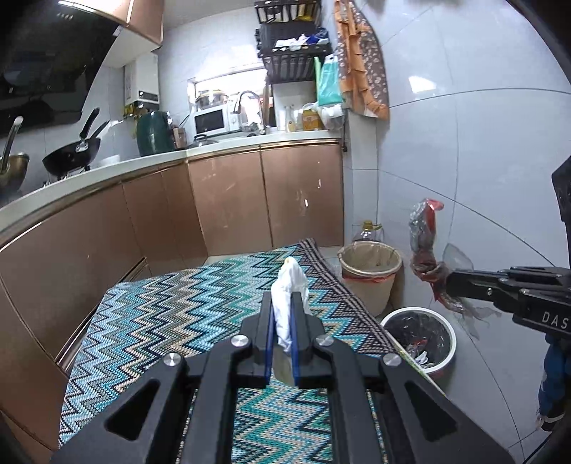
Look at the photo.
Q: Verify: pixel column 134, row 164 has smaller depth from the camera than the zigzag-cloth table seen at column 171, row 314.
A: no
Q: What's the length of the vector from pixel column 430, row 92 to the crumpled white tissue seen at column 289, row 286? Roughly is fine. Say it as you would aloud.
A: seven hundred seven millimetres
